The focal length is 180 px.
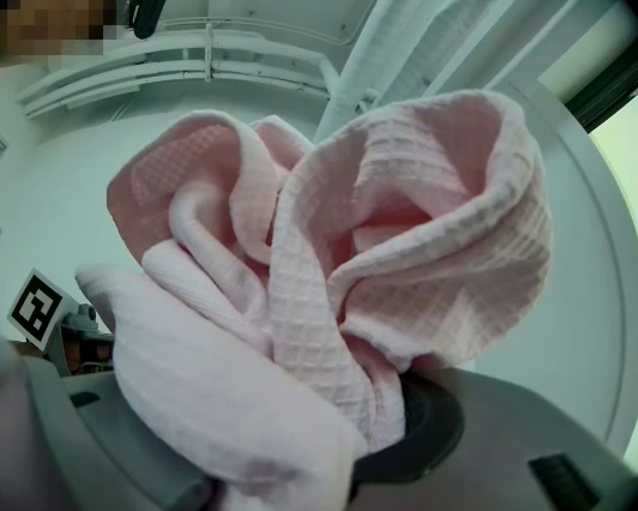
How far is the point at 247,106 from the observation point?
3.826ft

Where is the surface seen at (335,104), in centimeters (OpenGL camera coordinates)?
(8.6, 66.0, -66.8)

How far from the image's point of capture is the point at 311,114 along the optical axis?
1388 mm

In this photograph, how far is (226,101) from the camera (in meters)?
1.109

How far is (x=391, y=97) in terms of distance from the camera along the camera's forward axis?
623 millimetres

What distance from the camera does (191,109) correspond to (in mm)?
968

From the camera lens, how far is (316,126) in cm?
134.4

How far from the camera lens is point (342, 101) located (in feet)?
2.095

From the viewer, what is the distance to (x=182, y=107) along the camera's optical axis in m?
0.949

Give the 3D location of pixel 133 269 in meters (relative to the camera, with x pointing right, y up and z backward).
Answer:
(-0.825, -0.063, -0.576)

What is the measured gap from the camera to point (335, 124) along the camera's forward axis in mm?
749
